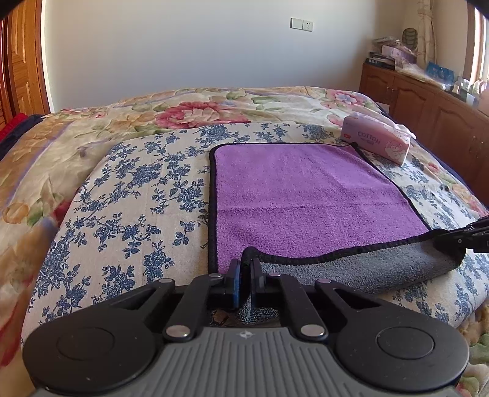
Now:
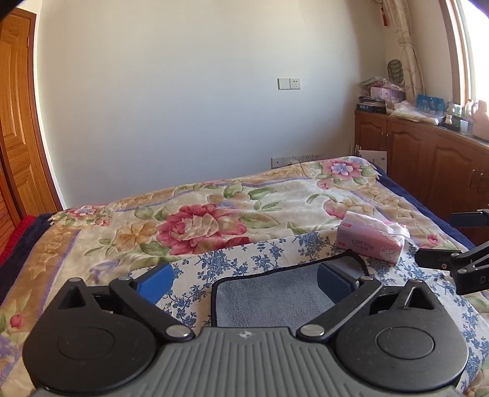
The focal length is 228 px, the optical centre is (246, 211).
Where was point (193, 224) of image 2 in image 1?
[193, 114]
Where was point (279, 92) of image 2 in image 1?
[291, 31]
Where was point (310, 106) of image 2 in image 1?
[320, 49]
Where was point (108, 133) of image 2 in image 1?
[112, 51]
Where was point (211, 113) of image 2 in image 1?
[219, 39]
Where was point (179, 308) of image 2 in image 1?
[171, 162]
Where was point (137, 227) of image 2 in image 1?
[134, 117]
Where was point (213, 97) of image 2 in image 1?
[224, 25]
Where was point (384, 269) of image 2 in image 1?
[390, 165]
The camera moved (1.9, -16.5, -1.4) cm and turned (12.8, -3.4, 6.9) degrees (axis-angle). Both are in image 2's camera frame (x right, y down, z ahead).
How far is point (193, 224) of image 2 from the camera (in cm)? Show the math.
Same point in image 1: (193, 114)
Lens distortion: too large to triangulate
Estimated depth ≈ 67.6 cm
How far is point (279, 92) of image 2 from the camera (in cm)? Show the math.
Same point in image 1: (291, 31)
Lens distortion: too large to triangulate
Estimated depth ≈ 146.1 cm
